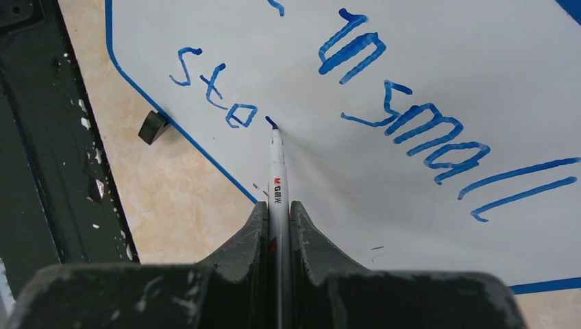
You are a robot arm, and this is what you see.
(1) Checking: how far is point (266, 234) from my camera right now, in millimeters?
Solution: Its depth is about 99mm.
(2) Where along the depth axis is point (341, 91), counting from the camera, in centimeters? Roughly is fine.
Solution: I'd estimate 14cm.
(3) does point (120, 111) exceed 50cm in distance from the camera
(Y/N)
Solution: N
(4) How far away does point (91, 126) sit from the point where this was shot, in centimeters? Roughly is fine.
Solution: Approximately 27cm.
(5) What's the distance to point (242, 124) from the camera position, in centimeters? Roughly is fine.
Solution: The depth is 20cm.
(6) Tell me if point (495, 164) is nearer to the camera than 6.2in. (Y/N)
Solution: Y
